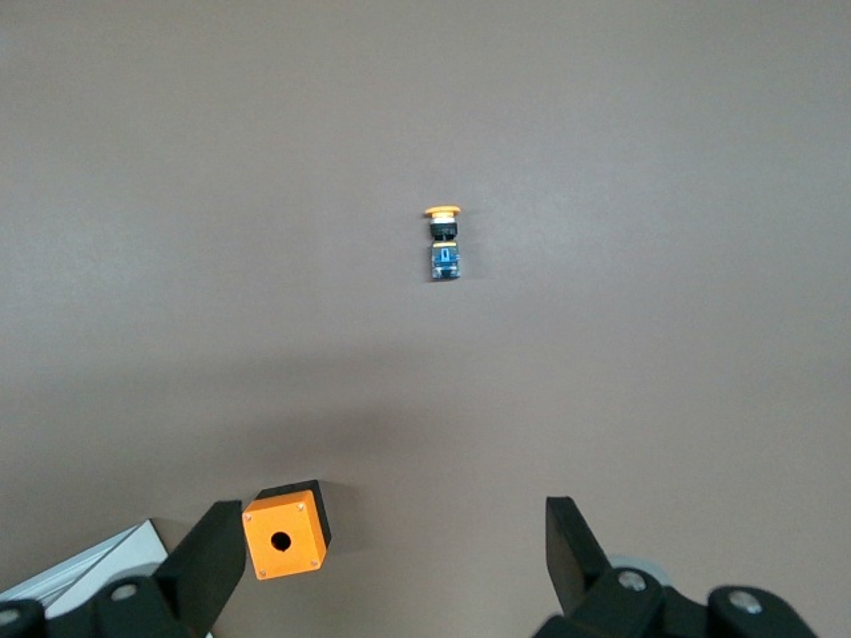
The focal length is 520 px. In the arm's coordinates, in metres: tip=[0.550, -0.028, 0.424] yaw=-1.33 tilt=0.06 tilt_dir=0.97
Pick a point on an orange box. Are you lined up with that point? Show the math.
Orange box: pixel (285, 521)
Going straight down, the gripper lands at: (431, 347)
Offset right in the image: about -0.159 m
Offset up in the image: about -0.181 m
Image right, in the arm's axes = (cos(yaw), sin(yaw)) = (cos(-1.33), sin(-1.33)) = (0.238, -0.971)
Image up, in the arm's axes = (-sin(yaw), cos(yaw)) = (0.971, 0.238)
Move = offset right * image right + offset up * image up = -0.159 * (0.238, -0.971) + (-0.181) * (0.971, 0.238) = (-0.214, 0.111) m
Target = tip + move = (0.550, -0.028) + (-0.214, 0.111) = (0.336, 0.083) m
Length of the move = sqrt((-0.214)^2 + 0.111^2) = 0.241 m
Lined up (within 0.02 m)? 0.241 >= 0.02, so no
